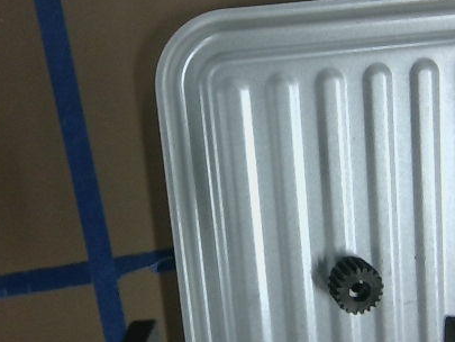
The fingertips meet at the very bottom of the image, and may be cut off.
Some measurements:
How far is the small dark toothed bearing gear laterally from where the fingertips are, in centimetres? Format: JSON Use signs: + is left.
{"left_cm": -2.9}
How far is the ribbed metal tray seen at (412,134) laterally from where the fingertips are, in centimetres? Format: JSON Count left as positive.
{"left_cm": -5.4}
the depth at the small dark toothed bearing gear, in centimetres? Format: JSON
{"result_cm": 22.5}
